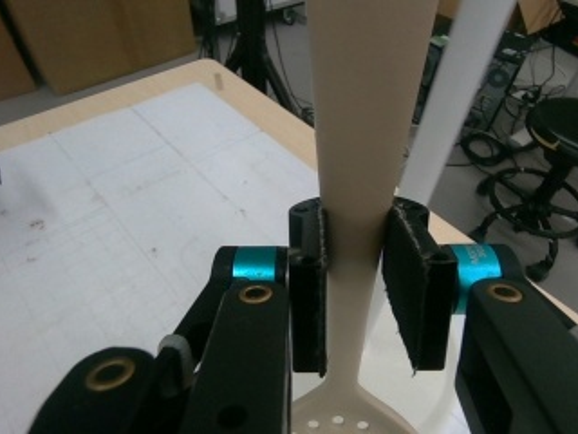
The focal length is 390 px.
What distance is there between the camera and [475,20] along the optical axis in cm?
14.2

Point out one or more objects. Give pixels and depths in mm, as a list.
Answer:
- spoon handle (365, 109): 74 mm

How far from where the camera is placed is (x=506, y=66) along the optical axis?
1.513m

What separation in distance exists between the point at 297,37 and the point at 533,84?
4.469 feet

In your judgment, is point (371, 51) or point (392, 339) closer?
point (371, 51)

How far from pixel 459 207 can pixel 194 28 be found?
168.0 centimetres

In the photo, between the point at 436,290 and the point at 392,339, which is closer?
the point at 436,290

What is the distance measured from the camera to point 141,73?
1995 millimetres

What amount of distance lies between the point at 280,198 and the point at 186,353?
469mm

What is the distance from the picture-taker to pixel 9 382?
0.376 metres

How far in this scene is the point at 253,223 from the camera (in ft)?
1.645

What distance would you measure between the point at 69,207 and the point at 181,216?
0.145 metres

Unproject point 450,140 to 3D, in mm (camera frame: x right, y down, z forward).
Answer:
(78, -37, 184)

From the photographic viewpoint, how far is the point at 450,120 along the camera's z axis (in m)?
0.175

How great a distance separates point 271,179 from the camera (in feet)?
1.825

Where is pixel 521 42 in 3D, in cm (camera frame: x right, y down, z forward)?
(99.8, -75.0, 161.6)

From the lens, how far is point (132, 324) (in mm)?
412

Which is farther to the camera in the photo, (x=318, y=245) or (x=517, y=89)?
(x=517, y=89)
